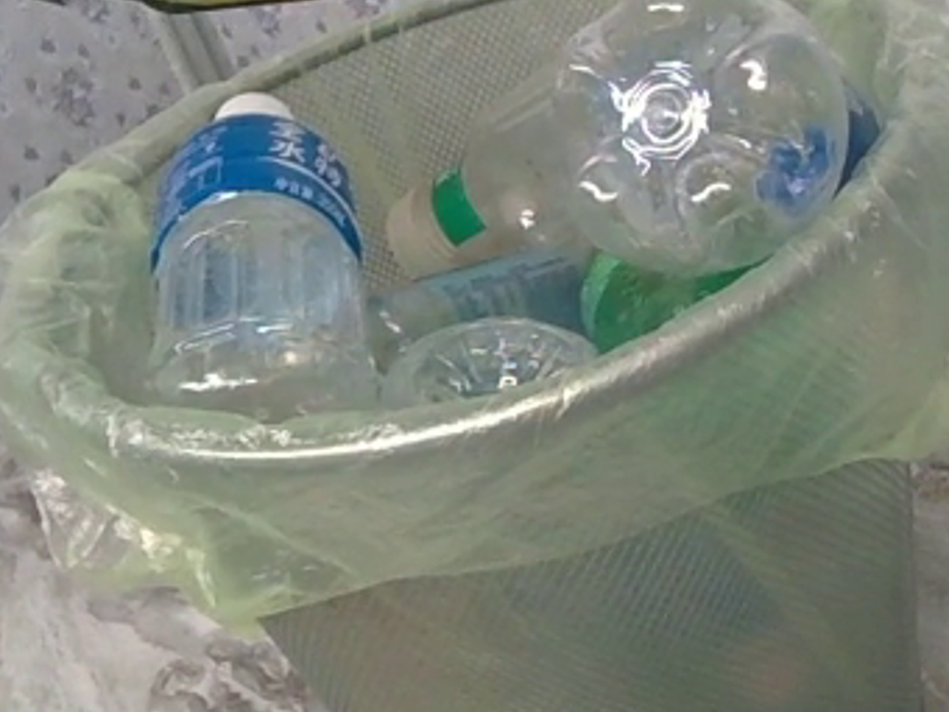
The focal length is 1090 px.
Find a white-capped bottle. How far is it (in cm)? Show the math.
Pixel: (260, 258)
Opposite edges: (152, 268), (360, 245)
Apparent size = √((360 - 152)² + (268 - 245)²) = 209 px
Physical size ≈ 5.9 cm
Distance from the camera = focal length · physical size / apparent size = 1090 · 5.9 / 209 = 30.8 cm
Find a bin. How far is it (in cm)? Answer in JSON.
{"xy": [562, 705], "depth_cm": 28.4}
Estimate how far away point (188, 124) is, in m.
0.38
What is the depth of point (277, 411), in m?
0.26
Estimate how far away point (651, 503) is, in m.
0.23
